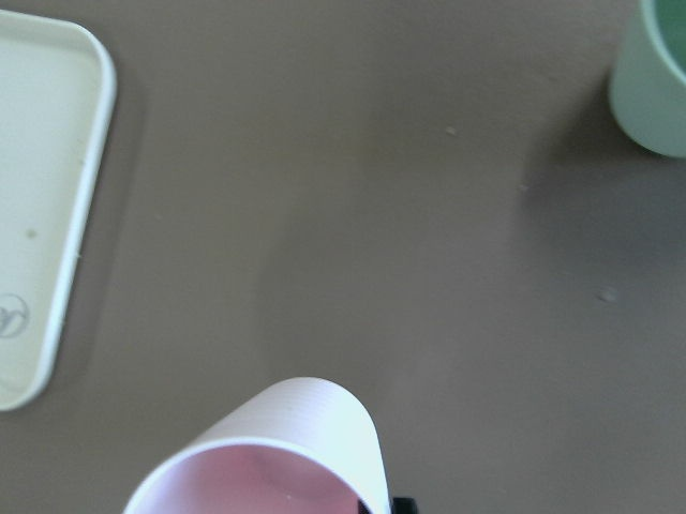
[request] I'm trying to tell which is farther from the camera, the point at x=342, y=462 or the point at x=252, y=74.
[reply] the point at x=252, y=74
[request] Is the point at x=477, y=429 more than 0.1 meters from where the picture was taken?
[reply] yes
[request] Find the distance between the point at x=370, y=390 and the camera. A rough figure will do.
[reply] approximately 0.25 meters
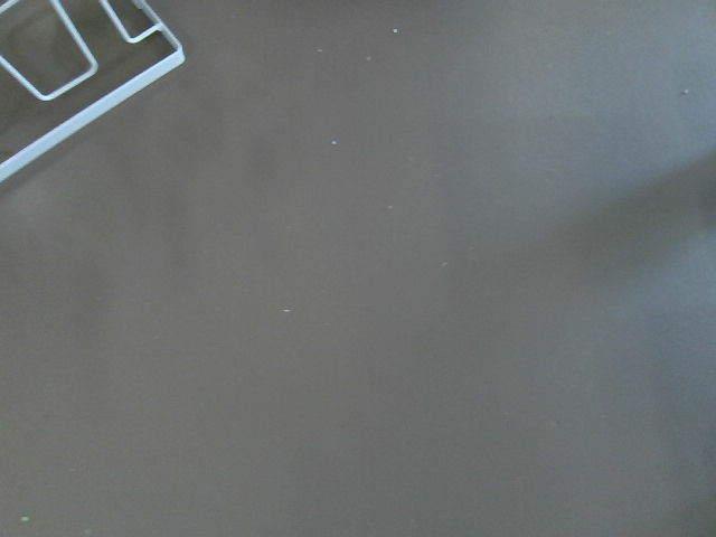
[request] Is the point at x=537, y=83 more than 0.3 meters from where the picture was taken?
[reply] yes
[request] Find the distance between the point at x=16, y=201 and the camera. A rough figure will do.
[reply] approximately 0.35 meters
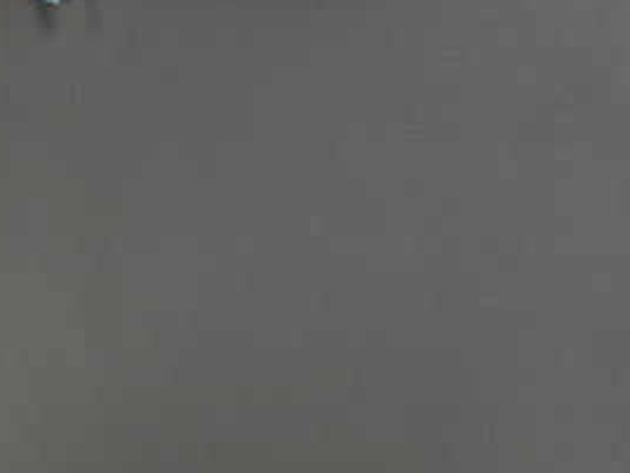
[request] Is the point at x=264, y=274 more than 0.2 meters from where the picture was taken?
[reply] yes
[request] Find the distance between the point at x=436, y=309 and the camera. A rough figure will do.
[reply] approximately 0.29 meters
